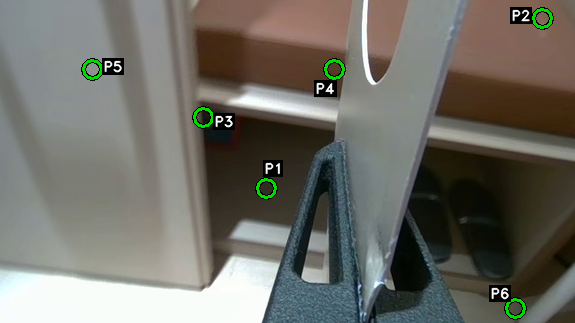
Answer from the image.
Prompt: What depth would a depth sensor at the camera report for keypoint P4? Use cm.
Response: It's roughly 66.9 centimeters from the lens.

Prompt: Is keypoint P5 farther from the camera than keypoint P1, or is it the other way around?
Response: Keypoint P1 is further.

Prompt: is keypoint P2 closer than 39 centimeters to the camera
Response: No.

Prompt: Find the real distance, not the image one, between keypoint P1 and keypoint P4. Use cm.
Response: Somewhere around 44.5 centimeters.

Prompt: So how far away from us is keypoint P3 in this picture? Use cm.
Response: Maybe 104.7 centimeters.

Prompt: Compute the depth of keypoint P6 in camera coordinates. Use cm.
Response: About 92.1 centimeters.

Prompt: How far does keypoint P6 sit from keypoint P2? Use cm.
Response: 61.8 centimeters or so.

